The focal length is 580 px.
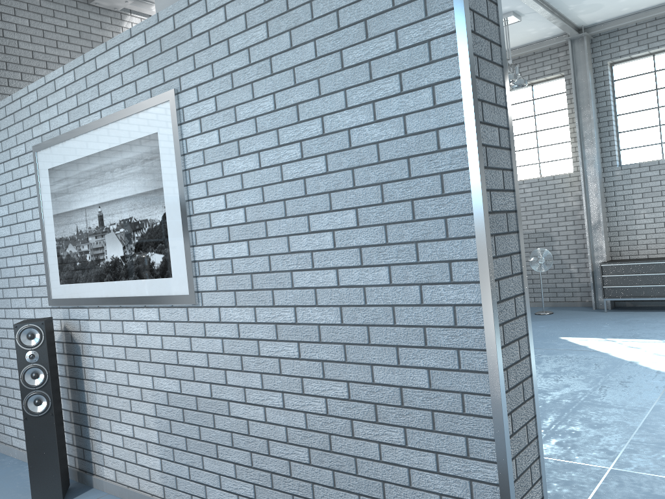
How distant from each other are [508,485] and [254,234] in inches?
53.3

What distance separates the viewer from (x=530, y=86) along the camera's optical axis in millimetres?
9087

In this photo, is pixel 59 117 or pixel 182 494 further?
pixel 59 117

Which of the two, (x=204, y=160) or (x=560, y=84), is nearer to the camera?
(x=204, y=160)

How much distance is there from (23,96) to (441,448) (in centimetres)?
336

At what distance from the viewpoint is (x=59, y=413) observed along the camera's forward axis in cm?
340

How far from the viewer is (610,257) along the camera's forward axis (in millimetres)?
8342

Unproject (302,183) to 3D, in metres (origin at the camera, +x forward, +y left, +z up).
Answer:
(2.25, 0.12, 0.26)

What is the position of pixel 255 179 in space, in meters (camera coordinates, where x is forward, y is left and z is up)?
(2.41, 0.32, 0.29)

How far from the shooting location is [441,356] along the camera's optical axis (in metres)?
1.92

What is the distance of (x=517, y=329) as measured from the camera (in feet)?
6.37

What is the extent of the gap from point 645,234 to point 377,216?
733cm

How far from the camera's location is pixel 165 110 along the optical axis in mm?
2740

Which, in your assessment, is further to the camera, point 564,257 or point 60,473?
point 564,257

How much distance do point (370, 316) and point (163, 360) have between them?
4.40 ft

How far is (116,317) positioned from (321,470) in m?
1.53

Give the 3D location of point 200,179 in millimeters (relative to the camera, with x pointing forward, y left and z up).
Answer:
(2641, 606, 320)

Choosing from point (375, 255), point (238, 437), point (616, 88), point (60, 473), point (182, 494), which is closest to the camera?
point (375, 255)

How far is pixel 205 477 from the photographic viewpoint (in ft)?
9.10

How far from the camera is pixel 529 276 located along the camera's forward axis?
29.9 ft

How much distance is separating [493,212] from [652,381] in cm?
352

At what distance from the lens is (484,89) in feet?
6.12

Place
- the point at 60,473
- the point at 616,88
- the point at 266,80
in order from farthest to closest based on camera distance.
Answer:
the point at 616,88
the point at 60,473
the point at 266,80
